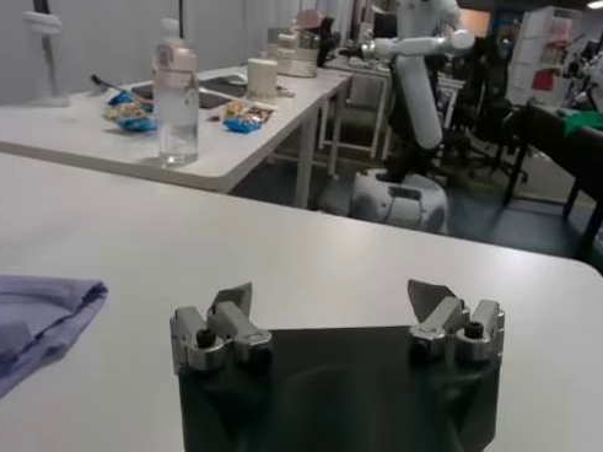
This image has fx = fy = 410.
depth of point 480,151 (millimetres) = 3676
closest between point 114,338 and point 273,116 = point 114,338
depth of point 585,160 (millimetres) = 1939
distance between point 114,338 and point 585,160 (millimetres) = 2294
range point 273,116 to point 92,376 (millimetres) = 1004
larger camera distance point 92,376 or point 112,136 = point 112,136
point 547,430 range from camera (millimetres) = 300
